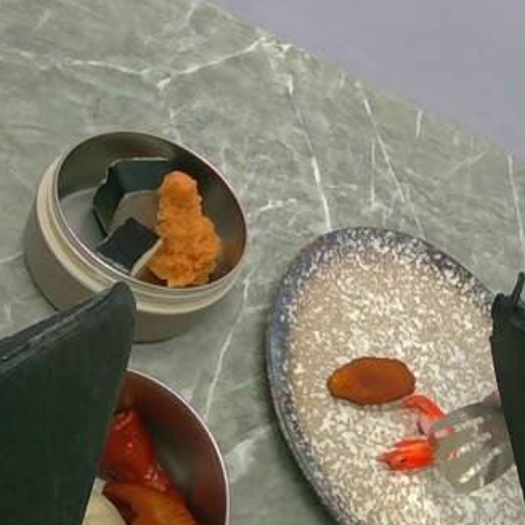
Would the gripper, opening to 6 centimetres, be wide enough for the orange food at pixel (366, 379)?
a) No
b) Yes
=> b
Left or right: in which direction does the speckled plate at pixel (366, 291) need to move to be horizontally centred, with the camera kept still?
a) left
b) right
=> a
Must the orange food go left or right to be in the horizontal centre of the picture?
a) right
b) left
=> b
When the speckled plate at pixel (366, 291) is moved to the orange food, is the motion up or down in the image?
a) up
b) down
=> b
